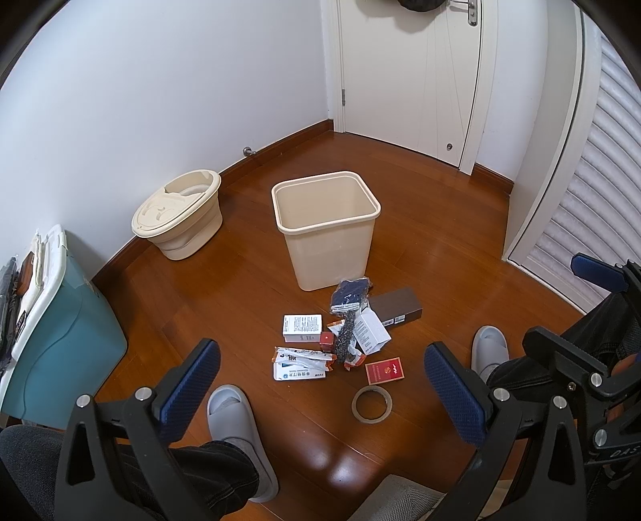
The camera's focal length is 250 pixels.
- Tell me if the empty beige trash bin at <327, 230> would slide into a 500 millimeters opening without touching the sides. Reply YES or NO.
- YES
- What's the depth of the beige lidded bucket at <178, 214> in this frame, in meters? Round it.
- I'd say 0.69 meters.
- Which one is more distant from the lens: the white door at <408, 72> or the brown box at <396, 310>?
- Probably the white door.
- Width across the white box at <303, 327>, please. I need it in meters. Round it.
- I'd say 0.10 meters.
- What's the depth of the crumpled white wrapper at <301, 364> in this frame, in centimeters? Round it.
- Roughly 56 centimeters.
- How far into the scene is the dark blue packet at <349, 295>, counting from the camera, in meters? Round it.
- Somewhere near 0.62 meters.
